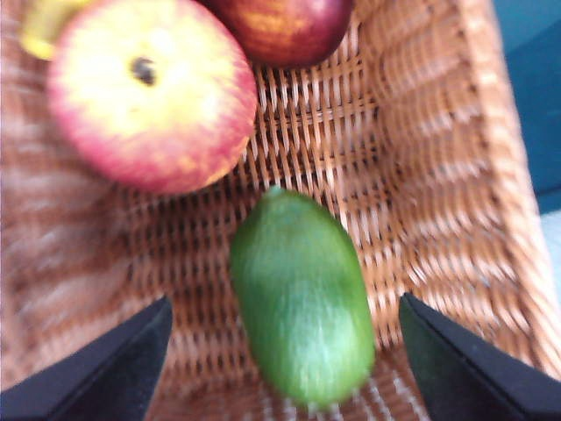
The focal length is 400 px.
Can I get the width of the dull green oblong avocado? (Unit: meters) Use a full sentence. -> For the dull green oblong avocado, the width is 0.049 m.
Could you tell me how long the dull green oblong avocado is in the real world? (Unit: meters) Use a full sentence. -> The true length of the dull green oblong avocado, not its pixel size, is 0.082 m.
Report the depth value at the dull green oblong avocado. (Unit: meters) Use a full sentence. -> The depth of the dull green oblong avocado is 0.138 m.
